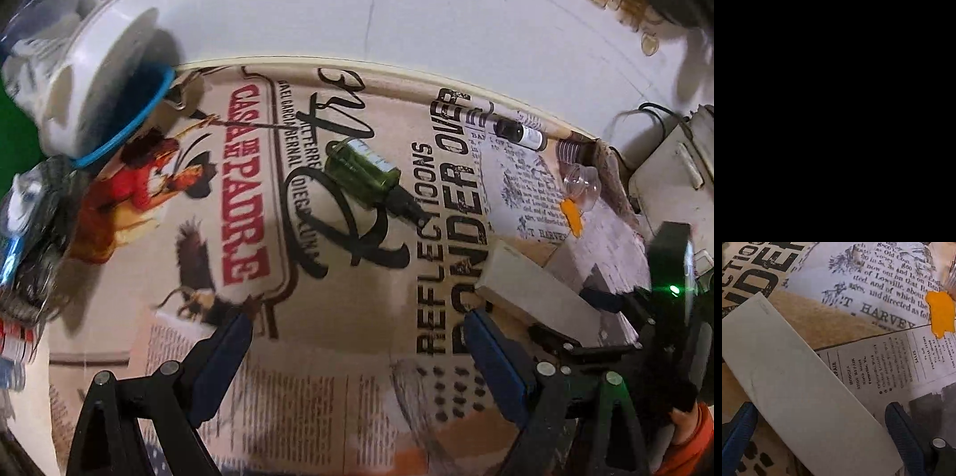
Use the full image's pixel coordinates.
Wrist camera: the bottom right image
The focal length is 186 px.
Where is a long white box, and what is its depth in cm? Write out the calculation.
Location: (801, 398)
Endpoints: (773, 429), (833, 373)
Apparent size = sqrt((833 - 773)**2 + (429 - 373)**2) = 82 px
Actual size ~ 4.6 cm
Distance = focal length * actual size / apparent size = 186 * 4.6 / 82 = 10.4 cm
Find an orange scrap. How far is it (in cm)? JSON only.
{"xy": [941, 314], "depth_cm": 13.3}
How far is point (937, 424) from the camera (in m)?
0.106
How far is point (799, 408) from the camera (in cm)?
9.6
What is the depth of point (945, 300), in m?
0.138
